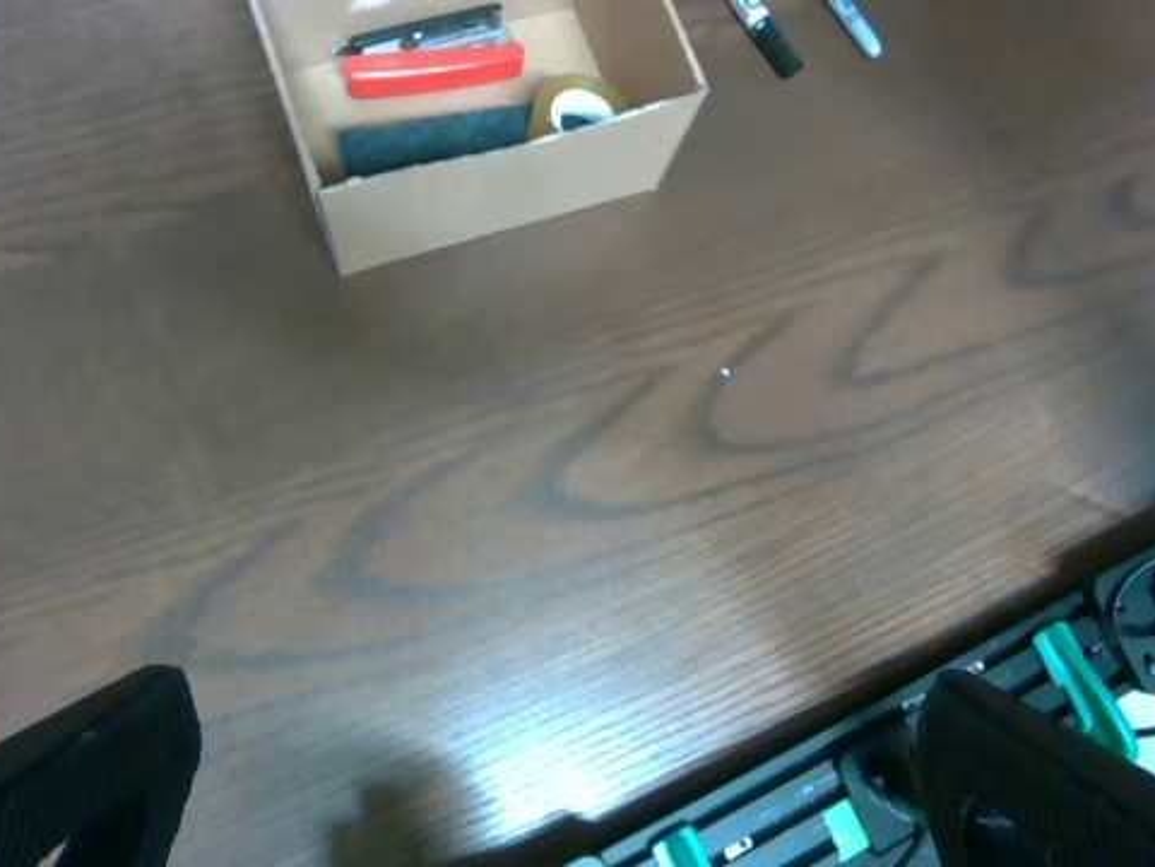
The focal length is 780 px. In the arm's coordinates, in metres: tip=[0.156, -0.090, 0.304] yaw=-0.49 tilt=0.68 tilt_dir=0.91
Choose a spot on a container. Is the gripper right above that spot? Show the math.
Container: pixel (520, 196)
Spot straight below the gripper: (461, 630)
Error right in the picture ≈ 0.021 m
Error up in the picture ≈ 0.221 m
Picture right, in the arm's axes = (cos(yaw), sin(yaw)) = (cos(-0.49), sin(-0.49)) = (0.882, -0.471)
Picture up, in the arm's axes = (-sin(yaw), cos(yaw)) = (0.471, 0.882)
Move = error right × picture right + error up × picture up = 0.021 × (0.882, -0.471) + 0.221 × (0.471, 0.882) = (0.123, 0.185) m
Goal = tip + move = (0.156, -0.090) + (0.123, 0.185) = (0.279, 0.095) m
Distance to move = √(0.123² + 0.185²) = 0.222 m
Lined up (within 0.02 m)? 0.222 ≥ 0.02, so no
